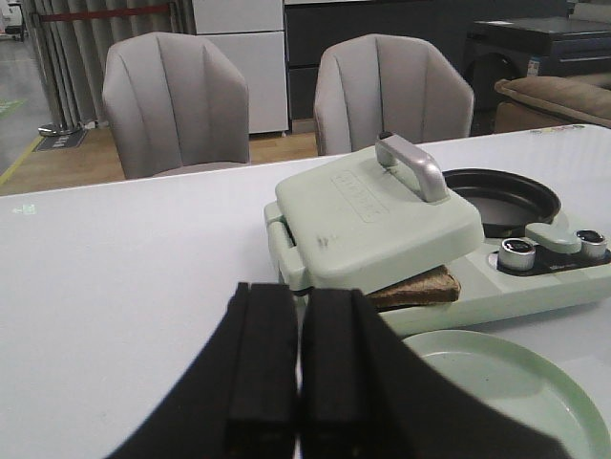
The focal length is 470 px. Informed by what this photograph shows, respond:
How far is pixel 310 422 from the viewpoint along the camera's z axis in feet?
0.26

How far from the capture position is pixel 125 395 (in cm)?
42.4

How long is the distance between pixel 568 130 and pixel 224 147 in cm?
112.2

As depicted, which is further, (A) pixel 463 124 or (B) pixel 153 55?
(B) pixel 153 55

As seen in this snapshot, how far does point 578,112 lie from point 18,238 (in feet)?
5.31

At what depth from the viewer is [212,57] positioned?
164.7 centimetres

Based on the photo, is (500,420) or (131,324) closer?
(500,420)

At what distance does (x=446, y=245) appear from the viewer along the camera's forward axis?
41.0 centimetres

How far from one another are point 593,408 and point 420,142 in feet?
3.77

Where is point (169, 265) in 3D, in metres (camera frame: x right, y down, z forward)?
(-0.179, 0.075, 0.615)

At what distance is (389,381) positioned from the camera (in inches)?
2.97

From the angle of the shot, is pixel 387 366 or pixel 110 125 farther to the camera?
pixel 110 125

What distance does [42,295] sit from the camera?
22.26 inches

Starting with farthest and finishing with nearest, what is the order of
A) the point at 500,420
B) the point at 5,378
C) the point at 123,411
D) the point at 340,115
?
the point at 340,115
the point at 5,378
the point at 123,411
the point at 500,420

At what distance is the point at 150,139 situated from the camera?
64.31 inches

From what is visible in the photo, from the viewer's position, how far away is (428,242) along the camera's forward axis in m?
0.41

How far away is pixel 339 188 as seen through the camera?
53.6 centimetres

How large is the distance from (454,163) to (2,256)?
75.7cm

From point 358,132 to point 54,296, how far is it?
1.04 meters

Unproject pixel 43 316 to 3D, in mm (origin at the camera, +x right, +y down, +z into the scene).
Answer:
(-295, 121, 530)

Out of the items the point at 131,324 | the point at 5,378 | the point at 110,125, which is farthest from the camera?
the point at 110,125

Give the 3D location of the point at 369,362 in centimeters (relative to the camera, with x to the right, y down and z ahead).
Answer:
(1.1, 2.8, 8.4)

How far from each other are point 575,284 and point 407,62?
1082 mm
